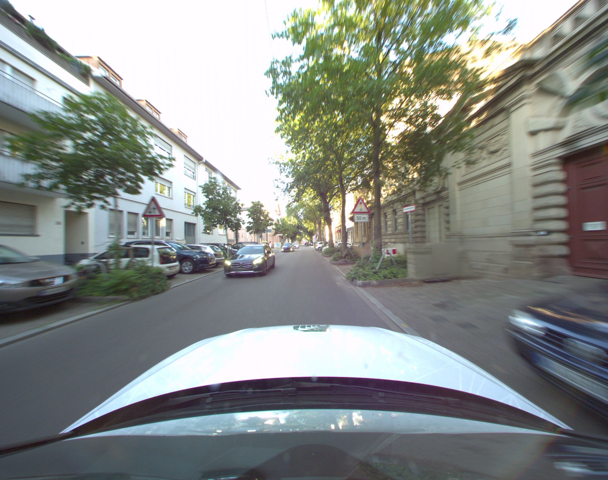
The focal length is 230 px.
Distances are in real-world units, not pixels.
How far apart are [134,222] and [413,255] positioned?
17.5 m

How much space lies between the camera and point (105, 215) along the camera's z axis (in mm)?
13239

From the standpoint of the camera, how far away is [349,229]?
43815 mm

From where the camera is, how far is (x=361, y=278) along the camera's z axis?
773 centimetres

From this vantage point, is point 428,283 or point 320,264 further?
point 320,264

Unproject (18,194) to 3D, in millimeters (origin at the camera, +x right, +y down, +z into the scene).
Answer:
(-11762, -1760, 9227)

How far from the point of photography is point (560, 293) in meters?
2.25

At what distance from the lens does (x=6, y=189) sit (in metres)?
8.87

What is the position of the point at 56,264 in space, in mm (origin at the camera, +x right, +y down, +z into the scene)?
(-6284, 626, 5673)

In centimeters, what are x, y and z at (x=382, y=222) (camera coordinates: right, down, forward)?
(789, -174, 2403)

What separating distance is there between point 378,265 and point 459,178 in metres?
7.80

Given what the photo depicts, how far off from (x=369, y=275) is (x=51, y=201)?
14.5m

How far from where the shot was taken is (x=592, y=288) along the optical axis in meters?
2.21

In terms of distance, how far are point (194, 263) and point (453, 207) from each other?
543 inches

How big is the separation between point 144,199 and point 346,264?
15.1 m

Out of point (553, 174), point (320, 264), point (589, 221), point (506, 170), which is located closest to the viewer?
point (589, 221)

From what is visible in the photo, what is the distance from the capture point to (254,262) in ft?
33.4

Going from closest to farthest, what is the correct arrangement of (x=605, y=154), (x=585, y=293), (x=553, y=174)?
(x=585, y=293), (x=605, y=154), (x=553, y=174)

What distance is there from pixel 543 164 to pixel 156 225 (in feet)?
75.7

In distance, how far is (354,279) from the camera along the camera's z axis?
26.5 feet

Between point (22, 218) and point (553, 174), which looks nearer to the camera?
point (553, 174)

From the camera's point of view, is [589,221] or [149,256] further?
[149,256]

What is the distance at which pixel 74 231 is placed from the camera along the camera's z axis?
1220 cm
